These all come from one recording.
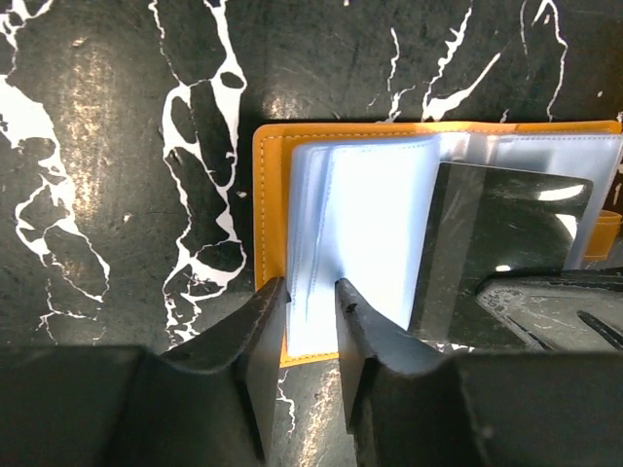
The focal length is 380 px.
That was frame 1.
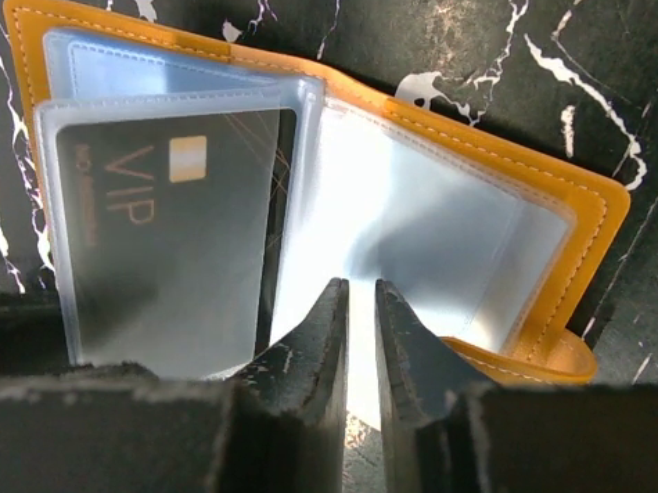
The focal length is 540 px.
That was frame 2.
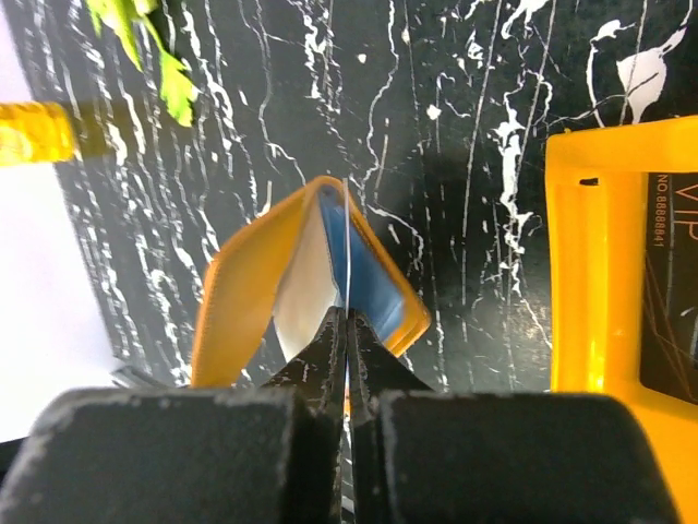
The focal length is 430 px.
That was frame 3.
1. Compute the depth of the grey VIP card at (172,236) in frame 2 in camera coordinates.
13.2 cm
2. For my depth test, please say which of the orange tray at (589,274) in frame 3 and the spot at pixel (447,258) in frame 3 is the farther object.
the spot at pixel (447,258) in frame 3
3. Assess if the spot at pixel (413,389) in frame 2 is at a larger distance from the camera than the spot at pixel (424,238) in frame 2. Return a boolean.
false
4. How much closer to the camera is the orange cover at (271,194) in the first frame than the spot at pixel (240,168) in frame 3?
17.0 cm
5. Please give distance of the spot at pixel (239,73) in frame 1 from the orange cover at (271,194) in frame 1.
4.0 cm
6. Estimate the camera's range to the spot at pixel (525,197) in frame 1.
14.4 cm
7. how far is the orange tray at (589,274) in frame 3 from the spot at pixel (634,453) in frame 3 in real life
11.2 cm
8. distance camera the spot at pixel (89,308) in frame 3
65.9 cm
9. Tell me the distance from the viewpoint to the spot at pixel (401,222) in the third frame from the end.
14.6 cm
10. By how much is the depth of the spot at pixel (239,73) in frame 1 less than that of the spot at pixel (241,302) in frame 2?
4.2 cm
